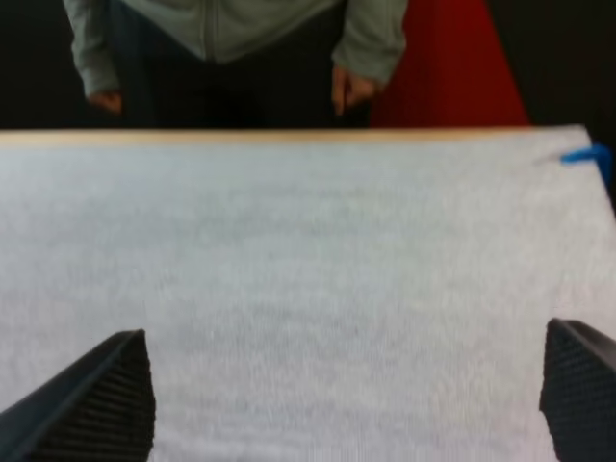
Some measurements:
(1) Is the distance from the camera to pixel (531, 347) smaller than the distance from the camera to pixel (487, 125)? Yes or no?
Solution: yes
(2) Is the distance from the camera to pixel (53, 287) smaller than the distance from the camera to pixel (19, 106)? Yes or no?
Solution: yes
(3) Is the distance from the camera to pixel (12, 274) smaller than the distance from the camera to pixel (147, 82)? Yes or no?
Solution: yes
(4) Tell me how far into the scene pixel (27, 196) sits, measured from the camera.
Solution: Somewhere near 29.1 in.
